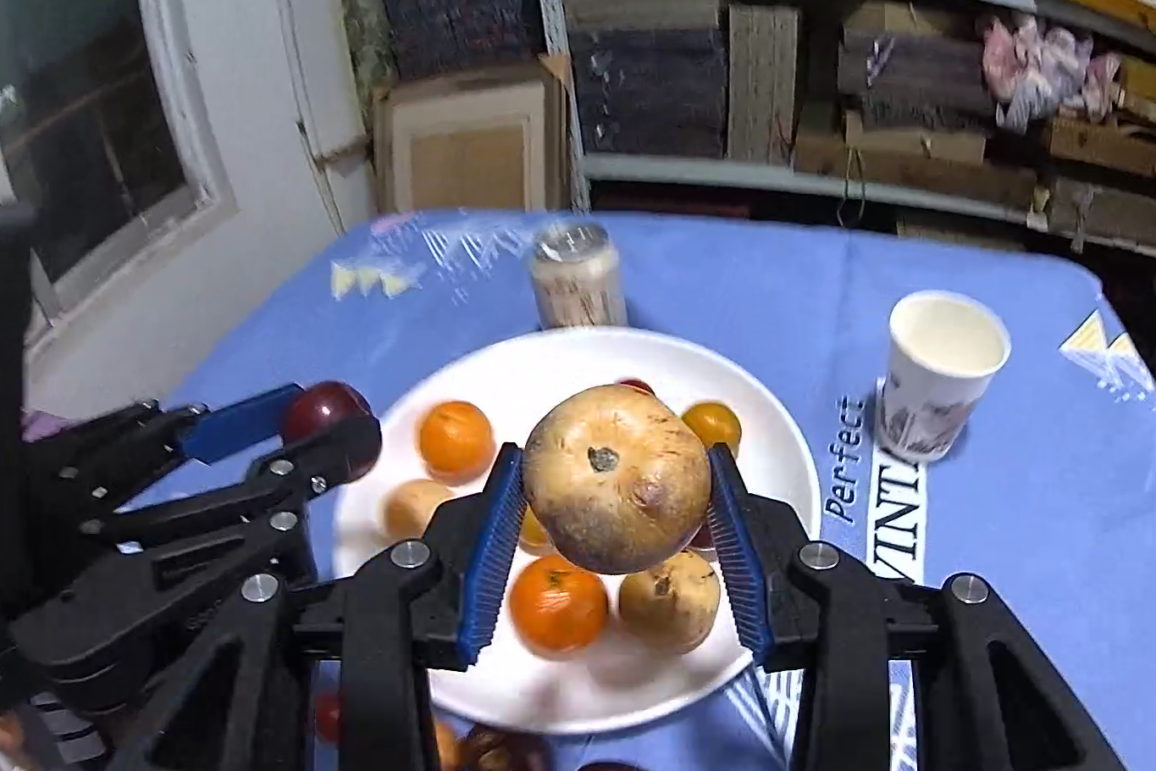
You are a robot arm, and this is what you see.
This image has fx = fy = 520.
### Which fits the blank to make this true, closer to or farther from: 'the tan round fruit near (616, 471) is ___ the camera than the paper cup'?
Closer to

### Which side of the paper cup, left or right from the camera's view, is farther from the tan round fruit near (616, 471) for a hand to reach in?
Right

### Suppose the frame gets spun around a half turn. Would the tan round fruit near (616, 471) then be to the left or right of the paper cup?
Right

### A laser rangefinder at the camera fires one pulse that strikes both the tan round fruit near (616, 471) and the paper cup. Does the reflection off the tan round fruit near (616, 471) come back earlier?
Yes

